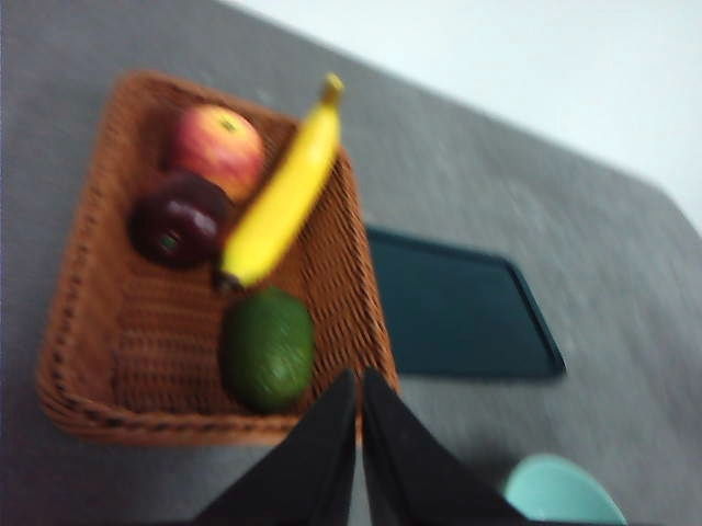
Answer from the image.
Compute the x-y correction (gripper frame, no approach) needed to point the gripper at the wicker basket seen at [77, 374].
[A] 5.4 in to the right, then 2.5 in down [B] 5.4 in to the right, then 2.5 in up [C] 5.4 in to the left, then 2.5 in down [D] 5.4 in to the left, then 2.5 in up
C
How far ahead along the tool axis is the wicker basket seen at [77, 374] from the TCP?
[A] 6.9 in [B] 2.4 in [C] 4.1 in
C
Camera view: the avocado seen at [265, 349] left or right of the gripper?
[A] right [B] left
B
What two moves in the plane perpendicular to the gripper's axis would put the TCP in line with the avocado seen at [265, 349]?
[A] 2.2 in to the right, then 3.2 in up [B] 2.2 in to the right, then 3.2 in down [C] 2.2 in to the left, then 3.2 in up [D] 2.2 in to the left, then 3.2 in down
D
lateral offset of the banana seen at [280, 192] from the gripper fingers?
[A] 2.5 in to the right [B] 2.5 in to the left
B
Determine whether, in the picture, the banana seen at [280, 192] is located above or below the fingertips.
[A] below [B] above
B
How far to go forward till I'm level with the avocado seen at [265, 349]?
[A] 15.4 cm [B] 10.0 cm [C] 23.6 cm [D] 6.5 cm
A
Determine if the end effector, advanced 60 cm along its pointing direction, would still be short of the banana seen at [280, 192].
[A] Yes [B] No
B
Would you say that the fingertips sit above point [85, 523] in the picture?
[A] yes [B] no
A
